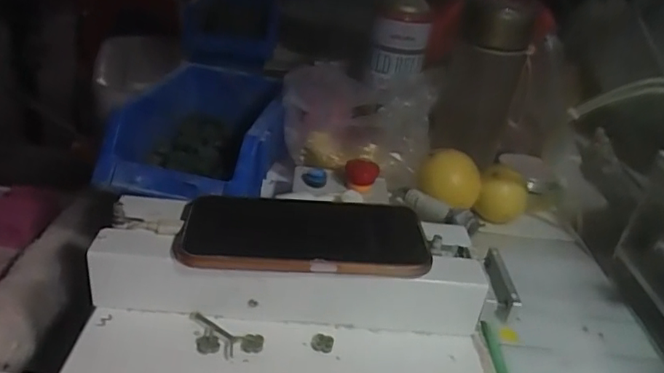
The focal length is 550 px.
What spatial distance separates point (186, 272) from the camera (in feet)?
1.137

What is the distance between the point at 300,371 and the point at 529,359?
148mm

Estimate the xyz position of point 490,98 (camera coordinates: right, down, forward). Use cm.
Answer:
(14.9, -8.3, 52.1)

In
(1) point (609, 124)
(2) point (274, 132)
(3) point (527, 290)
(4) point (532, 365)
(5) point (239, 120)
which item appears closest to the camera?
(4) point (532, 365)

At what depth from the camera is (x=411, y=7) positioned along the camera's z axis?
529mm

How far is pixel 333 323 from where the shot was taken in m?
0.371

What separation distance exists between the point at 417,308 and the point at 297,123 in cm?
21.0

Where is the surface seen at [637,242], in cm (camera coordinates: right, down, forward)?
(25.1, 4.6, 45.5)

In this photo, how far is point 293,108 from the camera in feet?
1.652

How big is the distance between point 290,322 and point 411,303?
0.082 metres

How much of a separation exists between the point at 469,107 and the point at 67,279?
0.402m

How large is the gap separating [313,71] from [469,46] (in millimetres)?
155

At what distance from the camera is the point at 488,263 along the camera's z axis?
0.415m

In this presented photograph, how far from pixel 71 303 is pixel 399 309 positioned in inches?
11.91

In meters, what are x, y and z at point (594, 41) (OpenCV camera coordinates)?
(0.331, -0.183, 0.698)

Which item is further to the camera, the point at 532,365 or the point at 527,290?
the point at 527,290

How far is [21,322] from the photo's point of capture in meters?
0.438

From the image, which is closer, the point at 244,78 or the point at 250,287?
the point at 250,287

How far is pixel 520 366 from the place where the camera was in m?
0.351

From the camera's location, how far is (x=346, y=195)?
437mm

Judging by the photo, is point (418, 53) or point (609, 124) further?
point (609, 124)

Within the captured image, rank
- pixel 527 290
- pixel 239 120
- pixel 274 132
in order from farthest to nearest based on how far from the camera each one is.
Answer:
pixel 239 120 → pixel 274 132 → pixel 527 290

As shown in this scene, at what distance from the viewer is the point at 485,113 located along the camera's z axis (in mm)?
528
